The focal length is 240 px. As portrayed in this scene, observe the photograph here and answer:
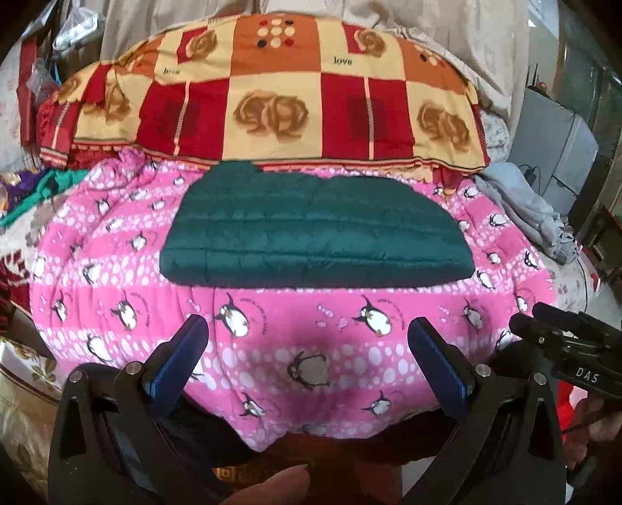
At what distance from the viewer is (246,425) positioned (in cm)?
26.7

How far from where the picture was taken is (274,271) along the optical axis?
0.288 meters

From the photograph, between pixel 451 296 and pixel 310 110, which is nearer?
pixel 451 296

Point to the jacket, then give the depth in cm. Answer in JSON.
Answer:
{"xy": [315, 229], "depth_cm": 29.7}

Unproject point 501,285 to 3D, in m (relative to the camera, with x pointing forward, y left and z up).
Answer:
(0.386, -0.412, -0.066)

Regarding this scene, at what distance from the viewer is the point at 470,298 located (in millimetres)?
347

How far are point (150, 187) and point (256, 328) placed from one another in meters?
0.511

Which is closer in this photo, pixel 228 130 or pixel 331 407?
pixel 331 407

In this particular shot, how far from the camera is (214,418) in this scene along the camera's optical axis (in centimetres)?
26.5

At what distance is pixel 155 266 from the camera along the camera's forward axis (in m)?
0.309

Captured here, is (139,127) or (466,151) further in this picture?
(466,151)

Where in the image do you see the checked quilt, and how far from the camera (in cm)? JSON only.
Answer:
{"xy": [272, 97], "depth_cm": 55.7}

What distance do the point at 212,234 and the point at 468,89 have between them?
920 mm

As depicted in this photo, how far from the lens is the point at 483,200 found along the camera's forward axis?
525 millimetres

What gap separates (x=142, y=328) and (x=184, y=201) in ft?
0.652

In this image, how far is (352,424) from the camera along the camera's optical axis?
0.296m

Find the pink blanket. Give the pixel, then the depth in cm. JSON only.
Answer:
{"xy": [311, 342], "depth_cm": 28.7}

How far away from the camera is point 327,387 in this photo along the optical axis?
27.4cm

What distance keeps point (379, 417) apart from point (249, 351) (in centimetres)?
22.7

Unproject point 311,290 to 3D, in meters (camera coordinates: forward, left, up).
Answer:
(0.328, -0.005, -0.049)
